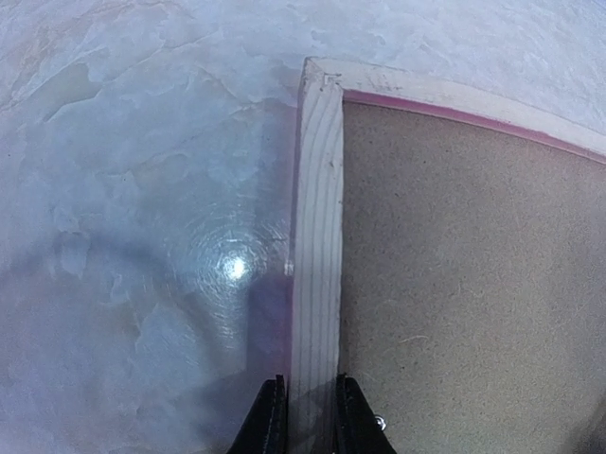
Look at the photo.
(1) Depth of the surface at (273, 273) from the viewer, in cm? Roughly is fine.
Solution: Estimated at 11 cm.
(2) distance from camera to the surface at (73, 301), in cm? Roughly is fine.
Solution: The depth is 10 cm.
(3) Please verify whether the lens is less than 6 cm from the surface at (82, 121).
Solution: No.
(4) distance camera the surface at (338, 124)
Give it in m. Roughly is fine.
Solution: Depth: 0.12 m.
